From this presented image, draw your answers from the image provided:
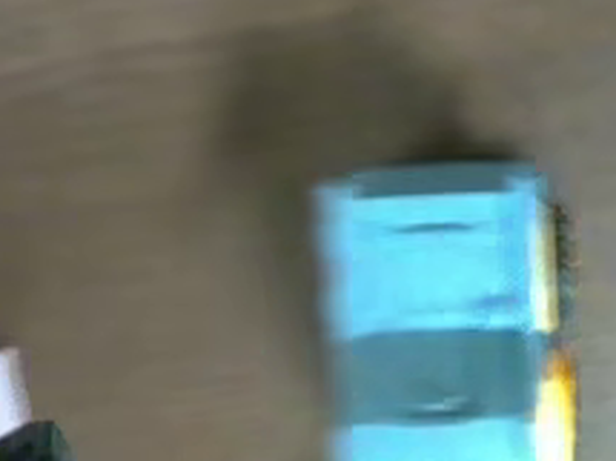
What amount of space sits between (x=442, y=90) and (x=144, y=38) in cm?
8.6

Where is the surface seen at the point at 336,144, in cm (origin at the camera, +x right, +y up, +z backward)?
(0.9, 2.5, -27.3)

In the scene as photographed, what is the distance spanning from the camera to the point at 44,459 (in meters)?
0.099

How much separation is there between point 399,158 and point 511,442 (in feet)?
0.310

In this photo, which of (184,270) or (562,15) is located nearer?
(562,15)

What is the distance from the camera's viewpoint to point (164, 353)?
299mm

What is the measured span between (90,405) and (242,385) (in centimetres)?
4.7

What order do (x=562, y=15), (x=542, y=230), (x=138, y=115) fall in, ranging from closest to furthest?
1. (x=542, y=230)
2. (x=562, y=15)
3. (x=138, y=115)

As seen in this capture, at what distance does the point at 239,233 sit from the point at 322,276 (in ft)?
0.089

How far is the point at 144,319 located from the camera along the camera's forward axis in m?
0.298

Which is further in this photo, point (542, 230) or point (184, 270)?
point (184, 270)

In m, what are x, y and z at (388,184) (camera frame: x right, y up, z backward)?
(0.019, 0.010, -0.213)

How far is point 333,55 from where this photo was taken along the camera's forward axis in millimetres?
268

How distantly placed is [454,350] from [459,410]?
0.013m

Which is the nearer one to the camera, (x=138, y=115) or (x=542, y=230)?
(x=542, y=230)

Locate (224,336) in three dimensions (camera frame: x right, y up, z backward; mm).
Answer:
(-23, -31, -294)

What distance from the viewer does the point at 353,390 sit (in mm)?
216

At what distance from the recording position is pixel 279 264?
0.285 m

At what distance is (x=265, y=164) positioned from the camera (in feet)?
0.917

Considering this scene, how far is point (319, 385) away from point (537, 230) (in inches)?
4.25

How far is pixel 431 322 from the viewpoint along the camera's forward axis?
213mm

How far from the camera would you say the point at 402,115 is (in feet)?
0.877

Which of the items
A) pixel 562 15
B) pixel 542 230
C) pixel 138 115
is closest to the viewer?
pixel 542 230
